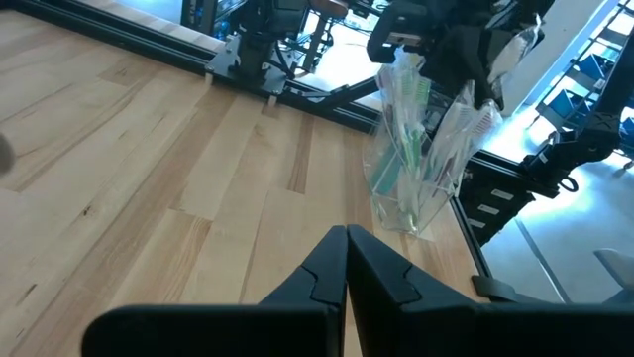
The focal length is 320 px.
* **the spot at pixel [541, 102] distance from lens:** 3.86 metres
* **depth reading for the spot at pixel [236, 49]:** 0.57 metres
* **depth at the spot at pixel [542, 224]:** 2.43 metres
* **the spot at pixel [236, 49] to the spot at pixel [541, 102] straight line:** 4.41 metres
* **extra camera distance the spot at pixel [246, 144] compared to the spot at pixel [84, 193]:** 0.14 metres
